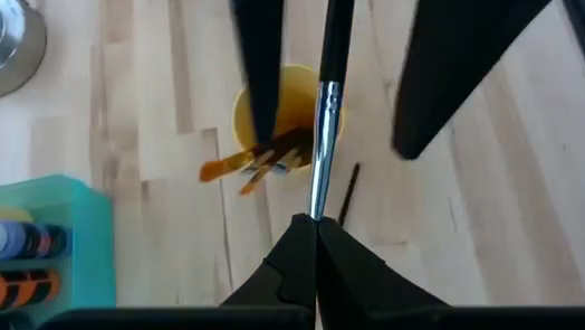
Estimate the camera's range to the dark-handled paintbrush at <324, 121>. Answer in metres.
0.107 metres
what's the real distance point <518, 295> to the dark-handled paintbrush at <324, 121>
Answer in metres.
0.300 metres
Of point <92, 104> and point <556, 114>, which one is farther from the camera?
point <92, 104>
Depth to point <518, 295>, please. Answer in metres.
0.310 metres
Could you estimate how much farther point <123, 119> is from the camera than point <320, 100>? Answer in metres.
0.285 metres
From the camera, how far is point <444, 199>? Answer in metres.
0.336 metres
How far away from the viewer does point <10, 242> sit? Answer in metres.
0.292 metres
